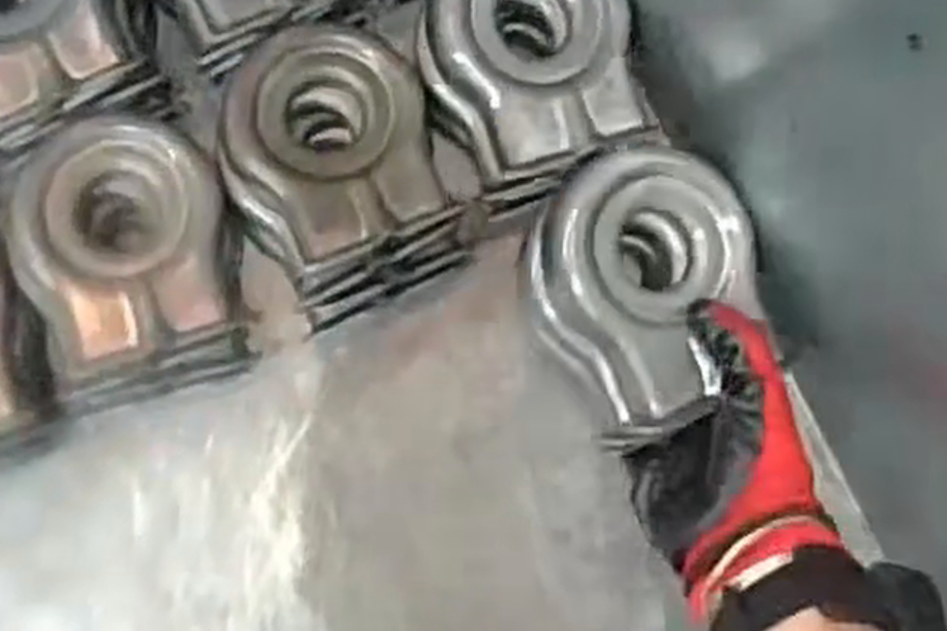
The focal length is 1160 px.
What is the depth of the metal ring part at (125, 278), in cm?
56.3
